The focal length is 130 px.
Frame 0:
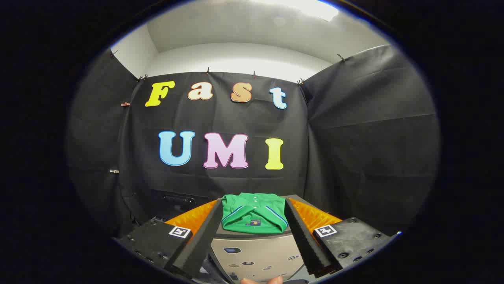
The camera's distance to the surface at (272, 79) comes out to 123.1 cm.
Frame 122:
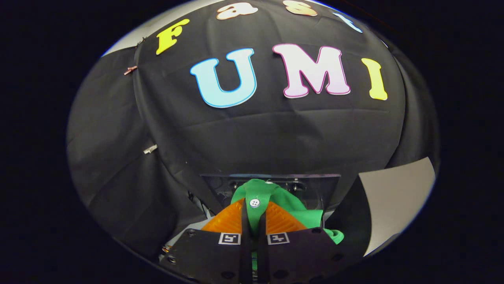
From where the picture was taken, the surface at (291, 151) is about 66.5 cm away.
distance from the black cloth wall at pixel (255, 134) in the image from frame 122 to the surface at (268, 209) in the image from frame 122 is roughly 55.1 cm
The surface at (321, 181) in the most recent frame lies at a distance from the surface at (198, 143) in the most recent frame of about 68.9 cm.
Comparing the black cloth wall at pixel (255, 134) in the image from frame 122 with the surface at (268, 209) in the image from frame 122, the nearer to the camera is the surface at (268, 209) in the image from frame 122.
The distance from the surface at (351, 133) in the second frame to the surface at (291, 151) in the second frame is 36.6 cm.
